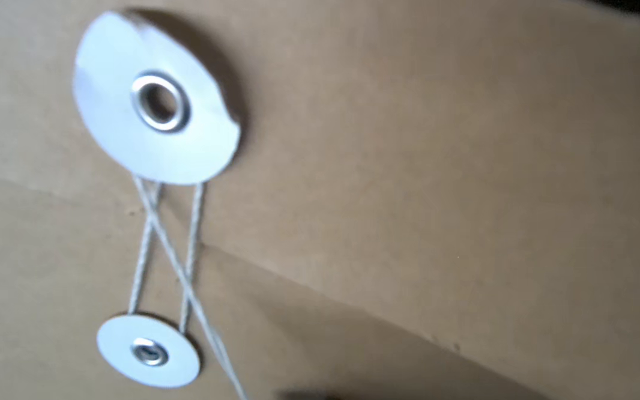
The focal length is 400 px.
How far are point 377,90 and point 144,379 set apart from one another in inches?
3.62

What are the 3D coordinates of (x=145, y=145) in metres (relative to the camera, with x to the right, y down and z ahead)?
(-0.027, -0.008, 0.060)

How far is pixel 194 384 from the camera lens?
102 mm

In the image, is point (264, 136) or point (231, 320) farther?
point (231, 320)

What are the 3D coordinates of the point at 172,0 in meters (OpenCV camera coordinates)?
(-0.020, -0.024, 0.052)

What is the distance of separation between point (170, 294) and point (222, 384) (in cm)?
2.9

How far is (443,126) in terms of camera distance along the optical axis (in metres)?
0.054

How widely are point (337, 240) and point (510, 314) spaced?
31mm

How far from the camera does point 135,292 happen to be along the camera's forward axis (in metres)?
0.085

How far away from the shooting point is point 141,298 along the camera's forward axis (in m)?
0.086

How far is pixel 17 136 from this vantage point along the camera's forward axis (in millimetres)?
67

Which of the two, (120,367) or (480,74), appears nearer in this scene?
(480,74)

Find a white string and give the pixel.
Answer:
(173, 251)

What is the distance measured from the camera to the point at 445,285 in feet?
0.224

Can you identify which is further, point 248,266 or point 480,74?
point 248,266

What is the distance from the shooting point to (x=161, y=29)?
2.07 inches

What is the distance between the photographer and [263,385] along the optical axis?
0.307 feet

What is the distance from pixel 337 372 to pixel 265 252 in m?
0.032
